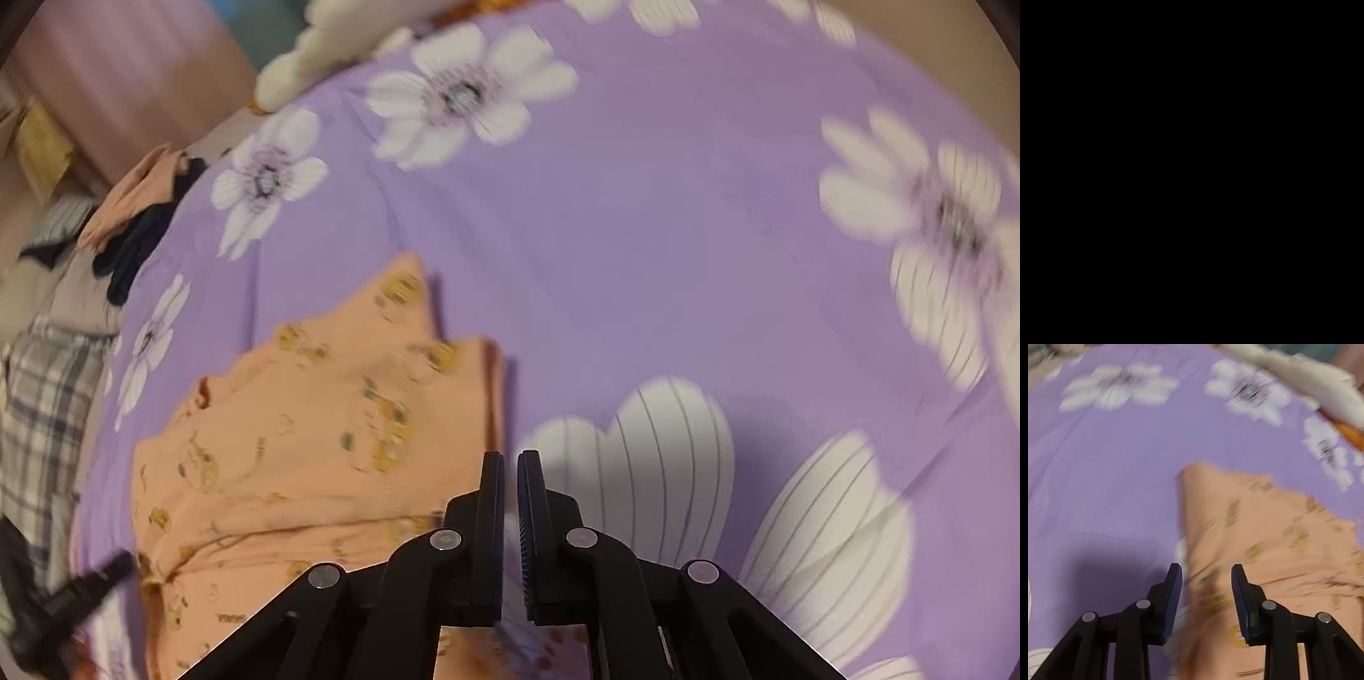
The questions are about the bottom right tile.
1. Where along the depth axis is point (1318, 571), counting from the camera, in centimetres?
20.7cm
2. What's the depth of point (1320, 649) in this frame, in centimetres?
4.4cm
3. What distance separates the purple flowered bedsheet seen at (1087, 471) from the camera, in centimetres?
17.5cm
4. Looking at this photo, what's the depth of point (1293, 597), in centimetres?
17.4cm
